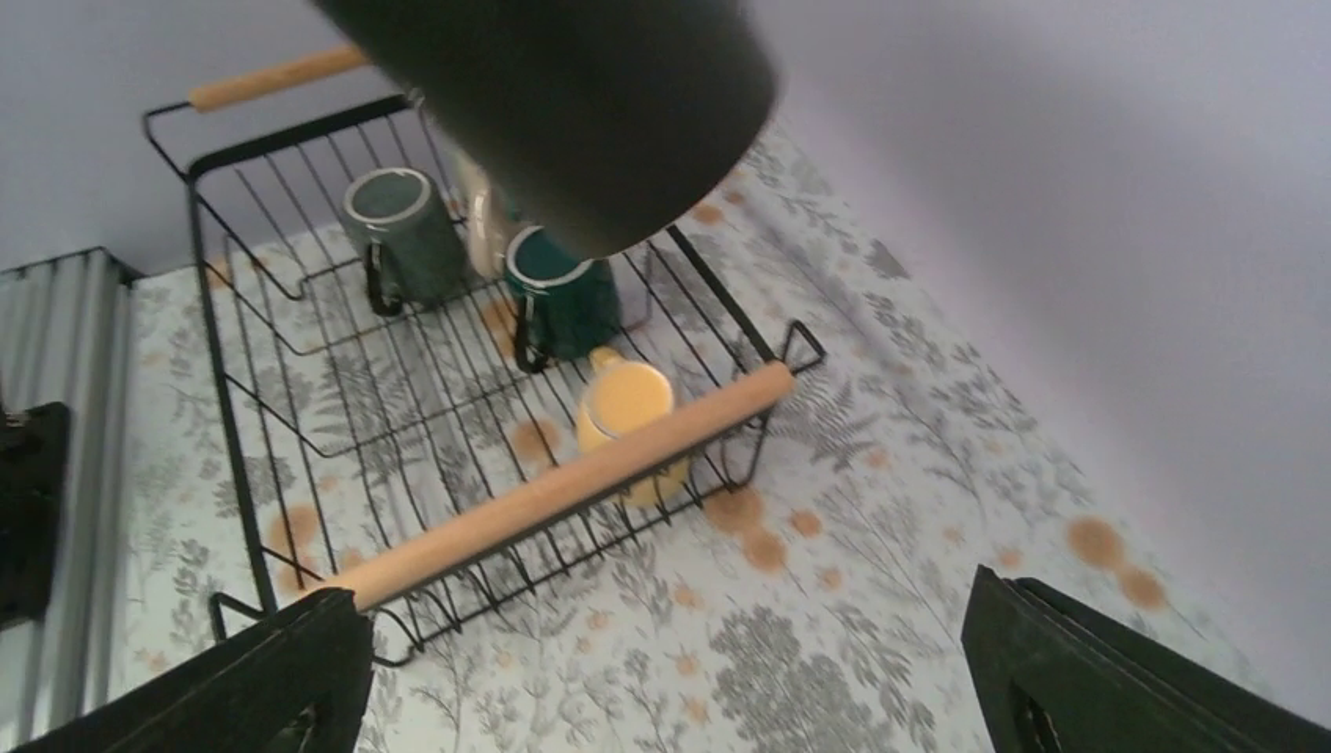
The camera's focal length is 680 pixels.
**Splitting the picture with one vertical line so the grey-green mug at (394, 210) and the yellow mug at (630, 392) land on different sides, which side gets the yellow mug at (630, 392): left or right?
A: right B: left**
A

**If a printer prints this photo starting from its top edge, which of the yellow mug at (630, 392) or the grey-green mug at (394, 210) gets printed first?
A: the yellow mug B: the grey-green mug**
B

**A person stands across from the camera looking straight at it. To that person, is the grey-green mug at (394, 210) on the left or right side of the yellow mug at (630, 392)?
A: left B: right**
B

